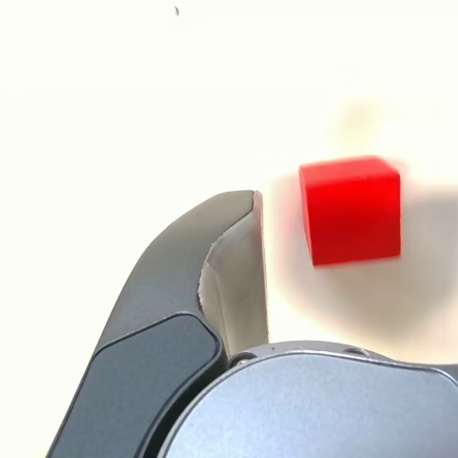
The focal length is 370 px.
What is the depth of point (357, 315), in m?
0.225
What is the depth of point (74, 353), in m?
0.246
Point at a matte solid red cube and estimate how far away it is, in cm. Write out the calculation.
Position in the image: (351, 207)
Edge pixels: (304, 215), (399, 204)
Size in the image = sqrt((399 - 304)**2 + (215 - 204)**2) = 96 px
True size ~ 4.2 cm
Distance from the camera = focal length * true size / size in the image = 370 * 4.2 / 96 = 16.2 cm
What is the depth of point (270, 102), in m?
0.183
